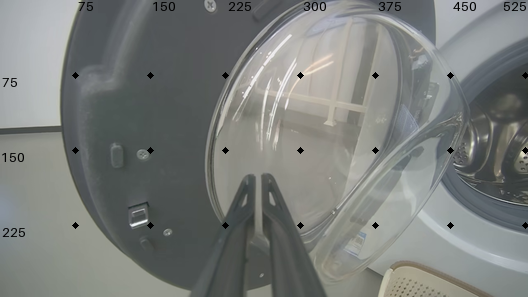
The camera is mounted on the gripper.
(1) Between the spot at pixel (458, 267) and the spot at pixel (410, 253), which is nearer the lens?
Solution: spot at pixel (458, 267)
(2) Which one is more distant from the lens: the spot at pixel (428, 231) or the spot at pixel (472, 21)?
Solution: spot at pixel (428, 231)
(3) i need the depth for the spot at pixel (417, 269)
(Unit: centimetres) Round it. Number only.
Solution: 44
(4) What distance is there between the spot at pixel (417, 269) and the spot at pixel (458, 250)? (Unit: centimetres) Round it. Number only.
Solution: 10
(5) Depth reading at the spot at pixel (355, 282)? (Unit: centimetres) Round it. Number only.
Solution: 51
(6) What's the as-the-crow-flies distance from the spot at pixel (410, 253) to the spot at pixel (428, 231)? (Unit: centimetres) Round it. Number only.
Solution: 8
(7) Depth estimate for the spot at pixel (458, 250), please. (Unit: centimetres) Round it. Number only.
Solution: 39
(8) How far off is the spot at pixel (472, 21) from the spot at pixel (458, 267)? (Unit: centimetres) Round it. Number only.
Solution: 46
